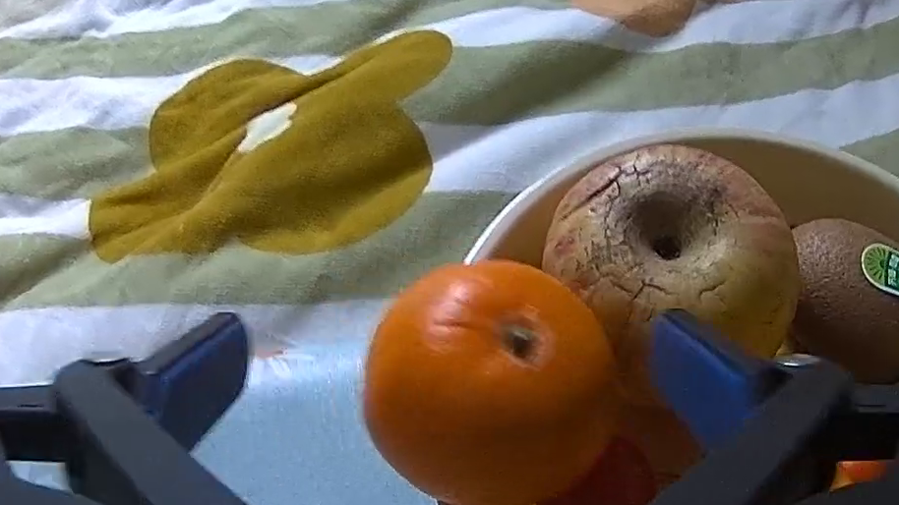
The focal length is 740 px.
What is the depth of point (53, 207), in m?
0.517
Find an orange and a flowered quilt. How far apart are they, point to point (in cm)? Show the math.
Orange: pixel (491, 391), depth: about 14.0 cm
Flowered quilt: pixel (10, 120), depth: about 58.4 cm
Difference across the image: about 41.6 cm
Depth difference = 58.4 - 14.0 = 44.4 cm
Distance = sqrt(difference across the image^2 + depth difference^2) = sqrt(41.6^2 + 44.4^2) = 60.8 cm
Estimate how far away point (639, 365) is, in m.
0.172
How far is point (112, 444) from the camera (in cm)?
7.6
